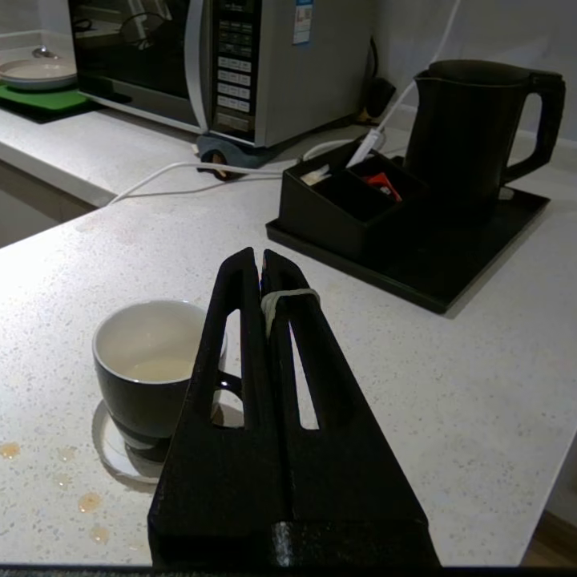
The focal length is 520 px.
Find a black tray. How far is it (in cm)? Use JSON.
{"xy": [432, 271], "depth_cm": 59.7}
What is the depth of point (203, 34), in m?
0.793
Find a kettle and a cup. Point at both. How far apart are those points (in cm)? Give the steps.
Kettle: pixel (474, 90), depth ≈ 60.6 cm
Cup: pixel (147, 337), depth ≈ 38.9 cm
Offset in the image plane ≈ 44.5 cm
Depth offset = 60.6 - 38.9 = 21.7 cm
Straight-line distance = √(offset in the image plane² + depth offset²) = √(44.5² + 21.7²) = 49.5 cm
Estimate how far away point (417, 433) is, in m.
0.417
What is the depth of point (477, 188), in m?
0.673
